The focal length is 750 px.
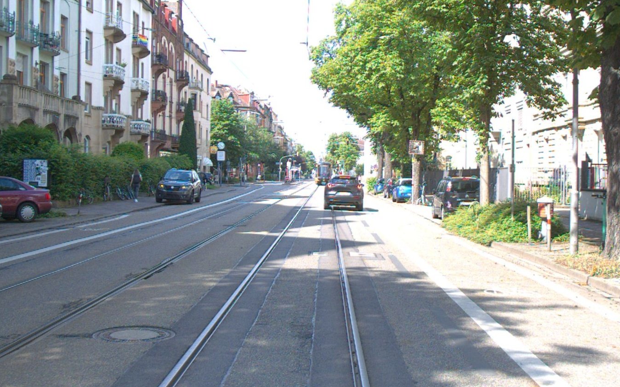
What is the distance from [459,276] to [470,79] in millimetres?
13326

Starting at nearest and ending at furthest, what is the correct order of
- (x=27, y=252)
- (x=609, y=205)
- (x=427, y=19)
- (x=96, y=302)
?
(x=96, y=302) < (x=609, y=205) < (x=27, y=252) < (x=427, y=19)

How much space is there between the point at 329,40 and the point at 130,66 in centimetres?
1682

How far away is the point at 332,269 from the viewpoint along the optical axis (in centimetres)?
1246

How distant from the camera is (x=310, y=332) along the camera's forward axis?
24.4ft

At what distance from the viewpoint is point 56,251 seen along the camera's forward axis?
48.6ft

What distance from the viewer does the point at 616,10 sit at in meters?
12.1

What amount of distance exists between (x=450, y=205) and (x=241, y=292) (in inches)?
726

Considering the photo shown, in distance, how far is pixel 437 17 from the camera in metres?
25.6

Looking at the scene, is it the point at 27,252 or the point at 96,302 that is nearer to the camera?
the point at 96,302

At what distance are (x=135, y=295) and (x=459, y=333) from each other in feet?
13.6

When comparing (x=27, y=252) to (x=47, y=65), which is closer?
(x=27, y=252)

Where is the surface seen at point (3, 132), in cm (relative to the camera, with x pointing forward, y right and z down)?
(3530, -1445, -277)

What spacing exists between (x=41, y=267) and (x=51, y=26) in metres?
35.3

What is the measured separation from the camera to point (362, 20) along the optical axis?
39885 mm

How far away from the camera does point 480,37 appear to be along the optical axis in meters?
22.3

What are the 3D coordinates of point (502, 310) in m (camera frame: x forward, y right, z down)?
(9.03, 2.33, 1.35)

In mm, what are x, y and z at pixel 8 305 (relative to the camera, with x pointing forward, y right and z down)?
(8688, -3493, 1232)

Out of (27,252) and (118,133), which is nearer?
(27,252)

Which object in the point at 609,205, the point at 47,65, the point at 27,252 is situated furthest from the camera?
the point at 47,65

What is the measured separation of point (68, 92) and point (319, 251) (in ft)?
122

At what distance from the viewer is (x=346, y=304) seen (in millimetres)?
9176

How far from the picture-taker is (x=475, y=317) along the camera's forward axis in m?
8.38
